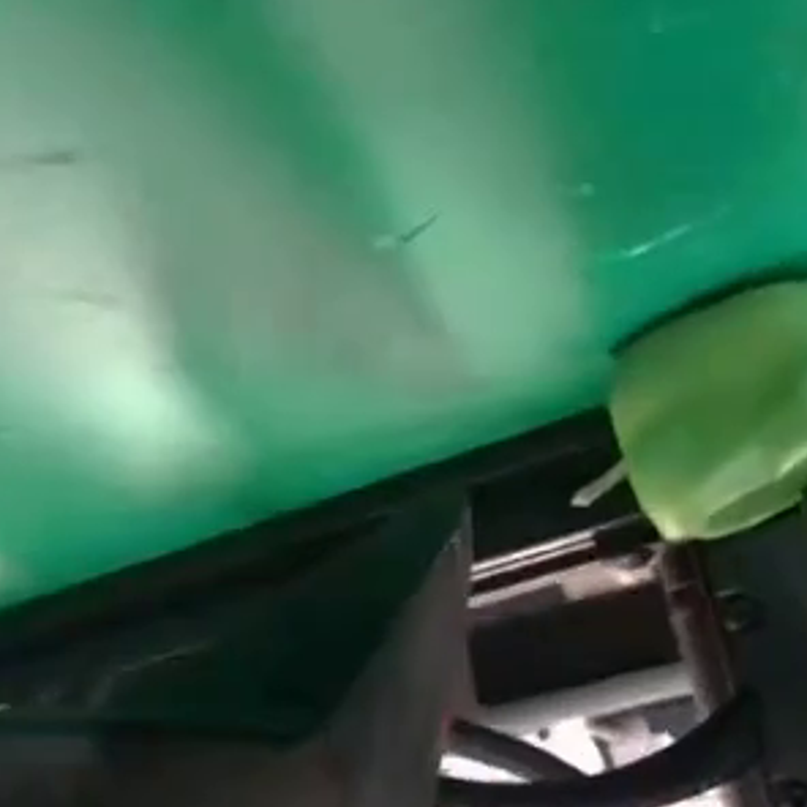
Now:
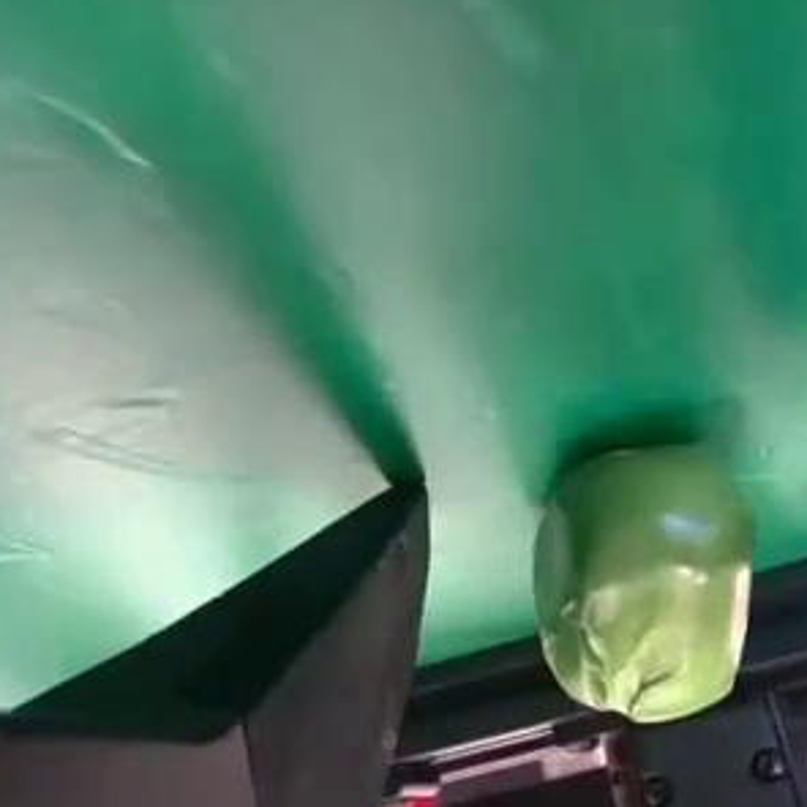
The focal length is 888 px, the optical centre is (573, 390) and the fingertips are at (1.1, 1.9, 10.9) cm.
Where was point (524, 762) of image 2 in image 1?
[555, 581]
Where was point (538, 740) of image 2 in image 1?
[582, 552]
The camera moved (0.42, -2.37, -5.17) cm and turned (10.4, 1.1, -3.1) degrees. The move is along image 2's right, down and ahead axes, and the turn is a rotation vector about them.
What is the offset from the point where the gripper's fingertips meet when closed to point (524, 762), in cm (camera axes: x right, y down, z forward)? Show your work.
Same point in image 1: (555, 581)
Lens distortion: small, but the point shifts too little to triangulate reliably
Depth ≈ 17.6 cm
Right of the camera = (x − centre x) × depth / focal length = (524 − 573) × 17.6 / 888 = -1.0 cm
Down from the camera = (y − centre y) × depth / focal length = (762 − 390) × 17.6 / 888 = 7.4 cm
From the fingertips = (right, down, depth) − fingertips = (-1.0, 7.4, 17.6) − (1.1, 1.9, 10.9) = (-2.1, 5.5, 6.7) cm
Between the fingers? no
